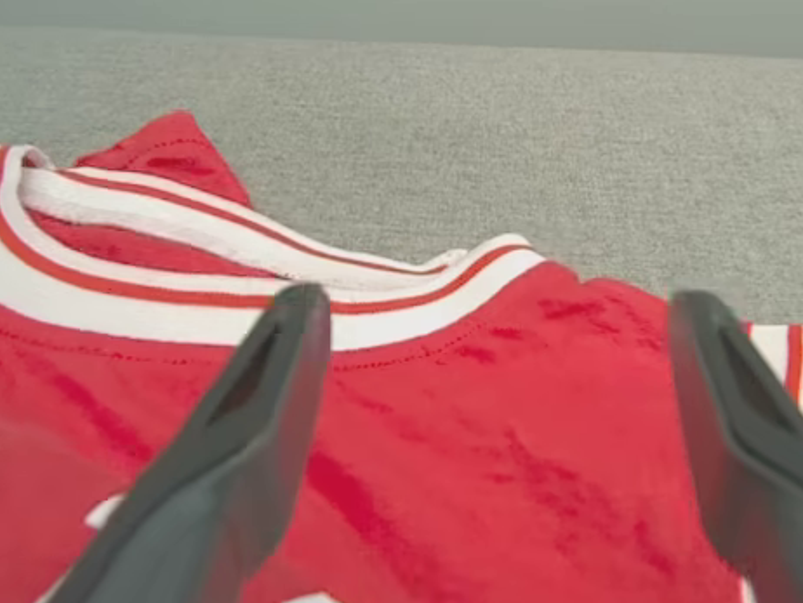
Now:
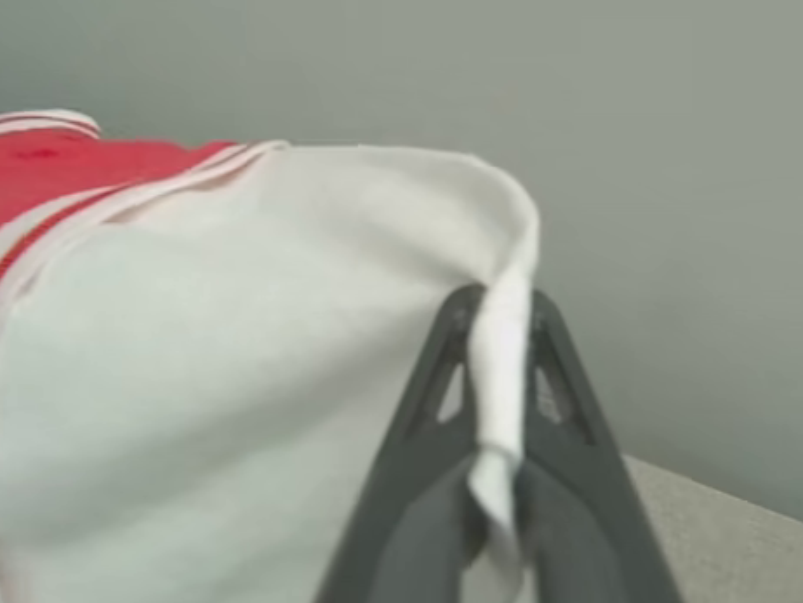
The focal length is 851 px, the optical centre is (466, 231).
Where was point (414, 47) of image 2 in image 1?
out of view
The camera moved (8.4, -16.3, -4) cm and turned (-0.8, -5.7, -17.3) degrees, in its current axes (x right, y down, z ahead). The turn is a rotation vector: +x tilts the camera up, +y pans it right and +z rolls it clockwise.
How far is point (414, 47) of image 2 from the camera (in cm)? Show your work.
In image 1: out of view, so can't triangulate
Depth ≈ 52.0 cm
